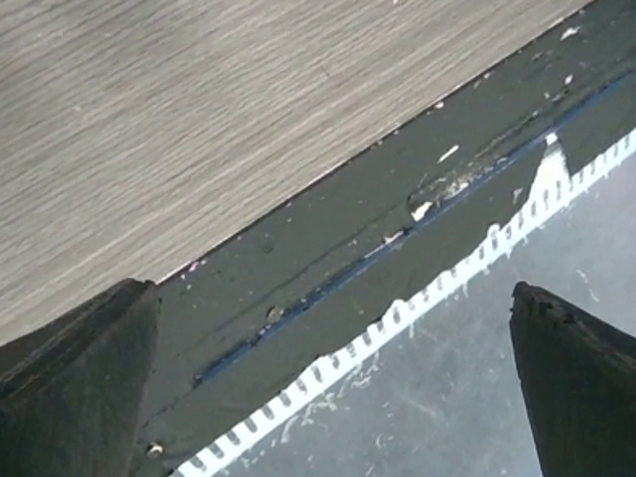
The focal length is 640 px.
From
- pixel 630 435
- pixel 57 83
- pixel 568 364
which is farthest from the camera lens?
pixel 57 83

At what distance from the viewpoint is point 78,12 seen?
0.652 feet

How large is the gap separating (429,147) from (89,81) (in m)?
0.165

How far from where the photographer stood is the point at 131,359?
0.430ft

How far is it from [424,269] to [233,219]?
0.420 feet

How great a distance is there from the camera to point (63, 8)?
0.643 feet

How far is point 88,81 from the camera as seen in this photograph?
0.211 metres

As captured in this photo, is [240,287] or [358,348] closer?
[240,287]

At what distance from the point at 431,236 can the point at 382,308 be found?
47 mm

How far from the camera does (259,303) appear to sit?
302mm

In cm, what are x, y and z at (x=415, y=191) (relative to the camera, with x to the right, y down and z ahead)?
(5.0, -2.4, 32.2)

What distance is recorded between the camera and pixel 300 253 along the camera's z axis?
301mm

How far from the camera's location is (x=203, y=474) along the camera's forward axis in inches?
13.37

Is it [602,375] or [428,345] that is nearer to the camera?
[602,375]

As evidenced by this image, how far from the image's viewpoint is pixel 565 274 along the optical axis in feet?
1.459

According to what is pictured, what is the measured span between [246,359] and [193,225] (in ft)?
0.278

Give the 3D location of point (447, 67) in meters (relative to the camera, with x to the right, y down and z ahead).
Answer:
(0.061, -0.080, 0.292)

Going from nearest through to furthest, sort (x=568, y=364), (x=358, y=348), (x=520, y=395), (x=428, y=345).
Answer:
(x=568, y=364) → (x=358, y=348) → (x=428, y=345) → (x=520, y=395)

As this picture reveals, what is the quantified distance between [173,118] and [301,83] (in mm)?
54

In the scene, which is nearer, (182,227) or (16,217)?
(16,217)

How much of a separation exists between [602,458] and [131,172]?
188 mm

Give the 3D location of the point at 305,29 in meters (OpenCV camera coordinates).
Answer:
(-0.005, -0.081, 0.243)

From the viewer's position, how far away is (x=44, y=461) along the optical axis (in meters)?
0.094
